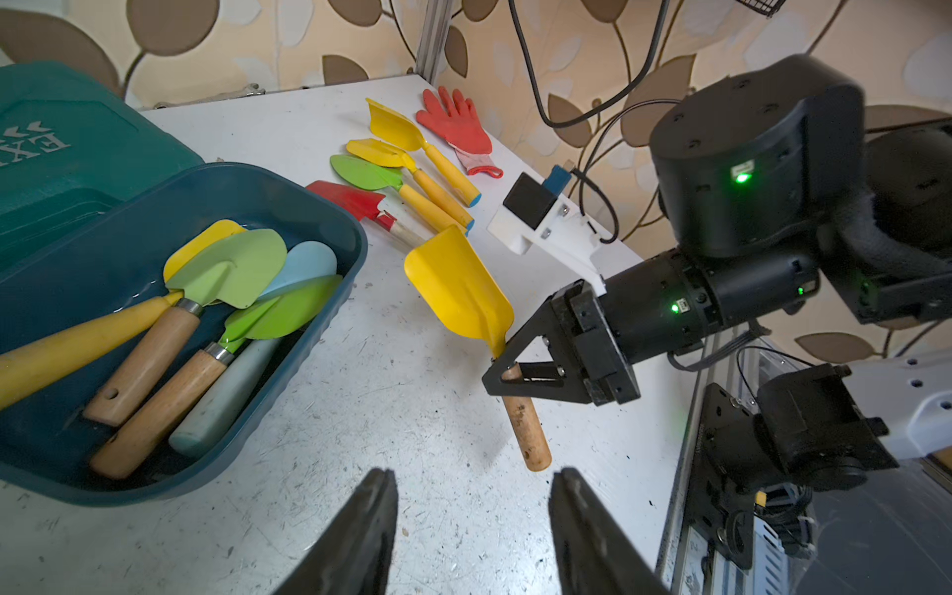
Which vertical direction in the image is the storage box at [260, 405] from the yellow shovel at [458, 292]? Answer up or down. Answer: down
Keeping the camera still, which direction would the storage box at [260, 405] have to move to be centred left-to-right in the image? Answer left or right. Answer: right
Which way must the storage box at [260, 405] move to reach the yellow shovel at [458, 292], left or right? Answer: right
